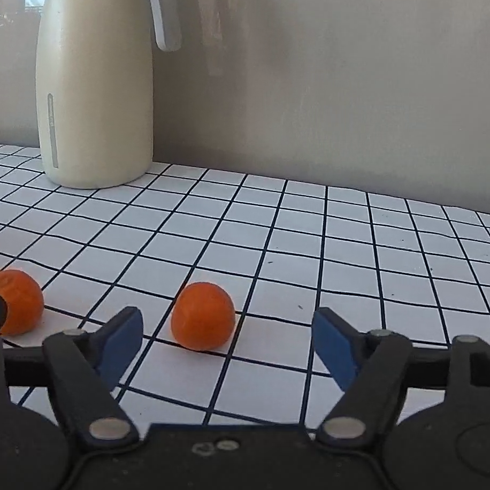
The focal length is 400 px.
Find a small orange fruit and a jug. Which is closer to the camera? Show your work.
Small orange fruit: pixel (204, 312), depth: about 21.0 cm
Jug: pixel (93, 46), depth: about 34.9 cm
Compare the depths: 21.0 < 34.9
Closer to the camera: small orange fruit
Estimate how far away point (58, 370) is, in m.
0.073
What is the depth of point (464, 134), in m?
0.413
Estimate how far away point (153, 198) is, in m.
0.402
